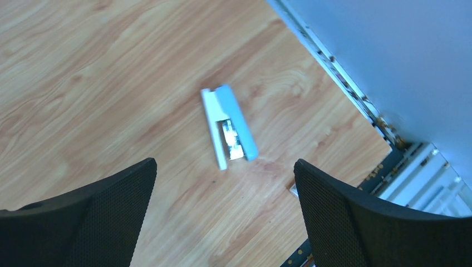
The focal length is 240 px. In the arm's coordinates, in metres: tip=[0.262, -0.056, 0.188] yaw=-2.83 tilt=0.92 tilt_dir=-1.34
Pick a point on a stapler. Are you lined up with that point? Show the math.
Stapler: pixel (220, 103)
Going straight down, the gripper lands at: (217, 153)
Gap right in the image ≈ 0.004 m
Gap up in the image ≈ 0.063 m
Image right, in the arm's axes = (cos(yaw), sin(yaw)) = (cos(-2.83), sin(-2.83)) = (-0.952, -0.307)
Image up, in the arm's axes = (-sin(yaw), cos(yaw)) = (0.307, -0.952)
Move = gap right × image right + gap up × image up = 0.004 × (-0.952, -0.307) + 0.063 × (0.307, -0.952) = (0.016, -0.061) m
Goal = tip + move = (0.262, -0.056) + (0.016, -0.061) = (0.278, -0.117) m
Distance to move = √(0.016² + (-0.061)²) = 0.063 m
Lined up (within 0.02 m)? 0.063 ≥ 0.02, so no
